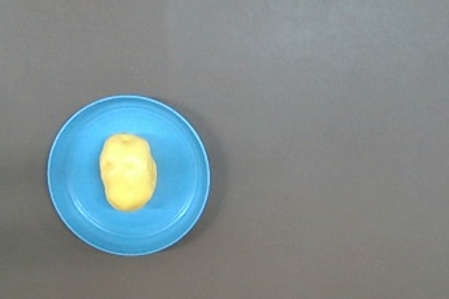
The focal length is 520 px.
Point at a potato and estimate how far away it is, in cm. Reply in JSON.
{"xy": [128, 172], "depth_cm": 58.0}
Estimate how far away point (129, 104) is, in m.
0.62
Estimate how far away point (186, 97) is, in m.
0.63
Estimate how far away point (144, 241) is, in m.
0.64
